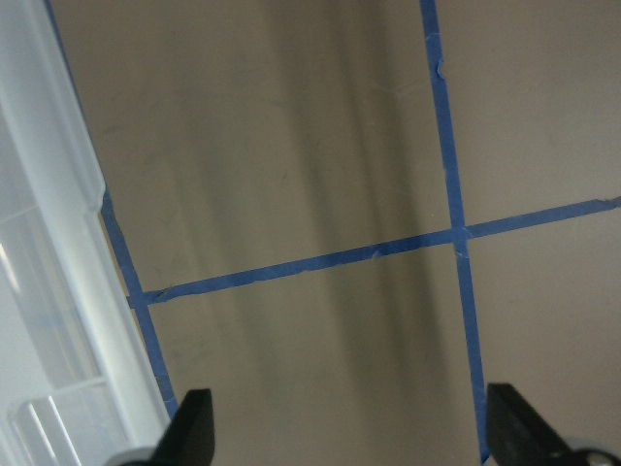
the surface at x=204, y=447 depth (from camera): 134 millimeters.
the surface at x=600, y=304 camera distance: 344 millimeters.
camera range to the surface at x=394, y=45: 293 millimeters.
the surface at x=389, y=110 depth estimate: 302 millimeters.
distance from camera to the surface at x=441, y=52: 295 millimeters.
